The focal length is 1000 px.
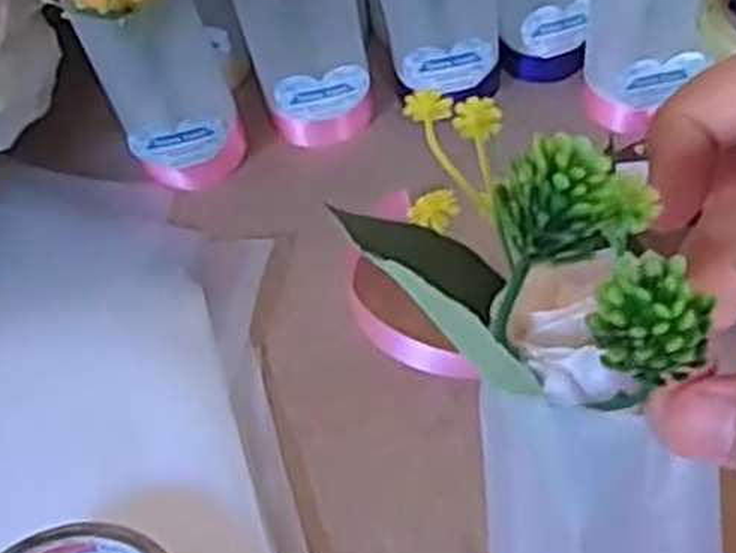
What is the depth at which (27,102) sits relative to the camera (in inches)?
19.20

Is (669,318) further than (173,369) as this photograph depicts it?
No

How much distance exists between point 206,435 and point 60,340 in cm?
8.8

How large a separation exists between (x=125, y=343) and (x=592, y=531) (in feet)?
0.94

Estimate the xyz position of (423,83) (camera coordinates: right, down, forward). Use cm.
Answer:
(2.8, -9.6, 49.8)

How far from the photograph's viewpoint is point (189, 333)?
45.0cm

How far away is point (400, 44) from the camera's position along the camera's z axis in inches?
19.90

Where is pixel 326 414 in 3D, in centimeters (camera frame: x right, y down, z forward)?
(-1.7, 5.8, 42.0)

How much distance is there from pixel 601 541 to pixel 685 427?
37 mm

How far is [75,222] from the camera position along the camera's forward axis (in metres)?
0.50

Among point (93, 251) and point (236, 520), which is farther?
point (93, 251)

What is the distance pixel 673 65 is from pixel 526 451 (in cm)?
31.2

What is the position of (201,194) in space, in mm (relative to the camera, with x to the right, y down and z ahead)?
(-82, -41, 509)

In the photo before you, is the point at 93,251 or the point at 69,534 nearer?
the point at 69,534

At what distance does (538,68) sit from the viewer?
20.58 inches

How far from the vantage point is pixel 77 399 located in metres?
0.43

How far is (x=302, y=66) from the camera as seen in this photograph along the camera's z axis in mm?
490

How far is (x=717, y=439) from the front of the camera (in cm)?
18.6

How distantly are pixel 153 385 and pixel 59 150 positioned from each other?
0.484ft

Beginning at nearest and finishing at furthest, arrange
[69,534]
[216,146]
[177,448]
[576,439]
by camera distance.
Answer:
[576,439] < [69,534] < [177,448] < [216,146]

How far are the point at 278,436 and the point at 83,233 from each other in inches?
6.15

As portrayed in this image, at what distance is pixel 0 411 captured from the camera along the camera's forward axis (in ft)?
1.42

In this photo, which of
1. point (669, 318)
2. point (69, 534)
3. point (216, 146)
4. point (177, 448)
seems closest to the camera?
point (669, 318)
